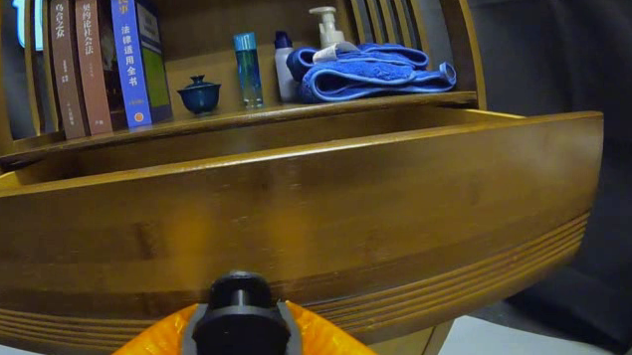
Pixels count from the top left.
**Question:** please estimate depth for the surface at column 197, row 52
Give it in inches. A rough figure will do. Use a full sentence.
**Answer:** The range from the camera to the surface at column 197, row 52 is 22 in.

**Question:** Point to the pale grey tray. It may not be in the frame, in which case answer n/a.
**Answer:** n/a

**Question:** Can the camera see the drawer right now? Reply YES or NO.
**Answer:** YES

**Question:** Estimate the camera's range to the surface at column 454, row 240. Give it in inches. A rough figure will do. Use a full sentence.
**Answer:** From the lens, the surface at column 454, row 240 is about 6 in away.

